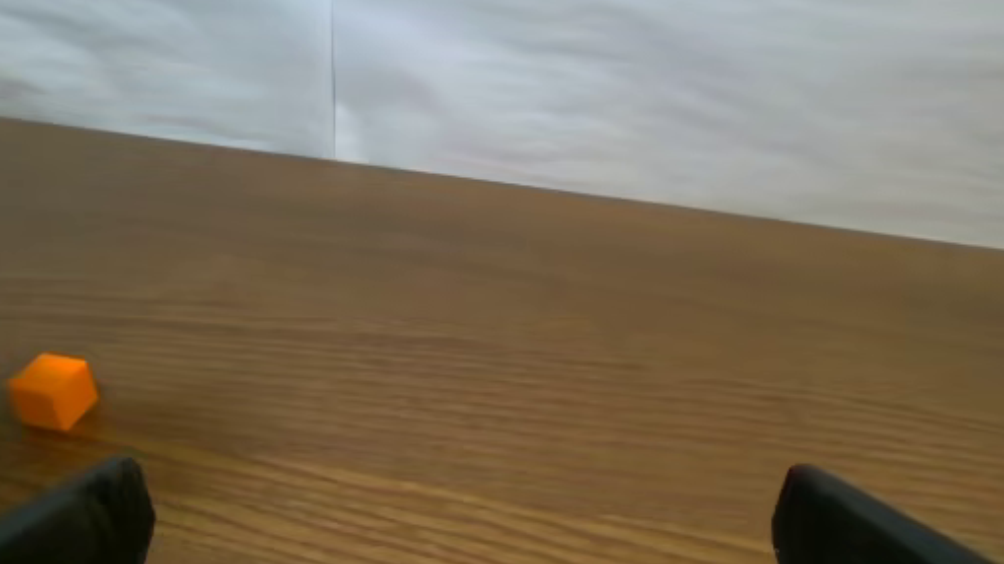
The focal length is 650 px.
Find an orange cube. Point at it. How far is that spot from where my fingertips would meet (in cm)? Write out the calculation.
Where the fingertips would meet: pixel (462, 497), depth ≈ 9.9 cm
Orange cube: pixel (54, 393), depth ≈ 32.0 cm
Forward = object depth - fingertip depth = 32.0 - 9.9 = 22.1 cm
Right of the fingertips ≈ -20.3 cm
Down from the fingertips ≈ 1.7 cm
Total distance = √(forward² + right² + down²) = √(22.1² + (-20.3)² + 1.7²) = 30.1 cm
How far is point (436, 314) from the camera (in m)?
0.441
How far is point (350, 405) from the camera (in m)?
0.360
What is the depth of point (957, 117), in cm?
53.9
